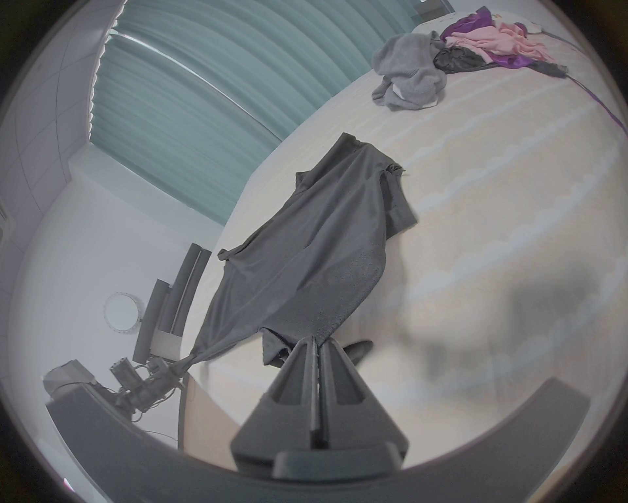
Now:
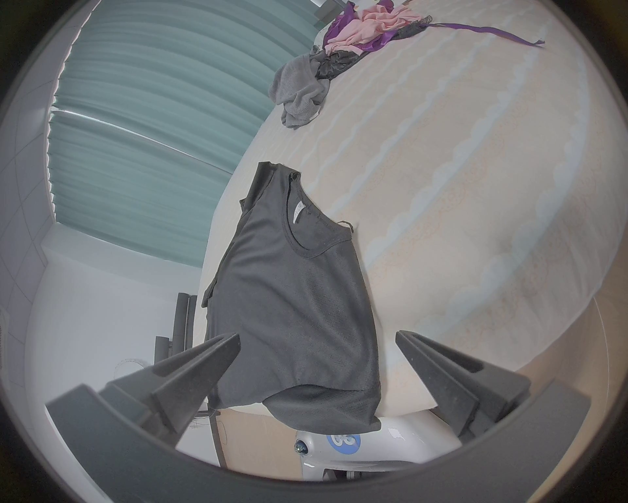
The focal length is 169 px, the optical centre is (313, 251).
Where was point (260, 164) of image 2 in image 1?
[343, 135]
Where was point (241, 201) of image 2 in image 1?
[299, 174]
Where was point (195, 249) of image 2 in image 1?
[221, 205]
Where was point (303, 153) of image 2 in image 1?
[415, 144]
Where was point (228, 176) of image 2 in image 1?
[277, 142]
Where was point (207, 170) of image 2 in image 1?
[257, 130]
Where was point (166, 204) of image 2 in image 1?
[205, 153]
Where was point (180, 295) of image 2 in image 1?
[192, 245]
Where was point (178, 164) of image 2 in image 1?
[229, 115]
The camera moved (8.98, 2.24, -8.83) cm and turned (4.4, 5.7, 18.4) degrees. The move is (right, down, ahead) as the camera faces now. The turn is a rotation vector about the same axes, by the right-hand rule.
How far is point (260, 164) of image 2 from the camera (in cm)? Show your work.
Match in image 1: (343, 135)
Lens distortion: too large to triangulate
Estimated depth ≈ 36.1 cm
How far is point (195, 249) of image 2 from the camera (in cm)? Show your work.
Match in image 1: (221, 205)
Lens distortion: too large to triangulate
Estimated depth ≈ 210.5 cm
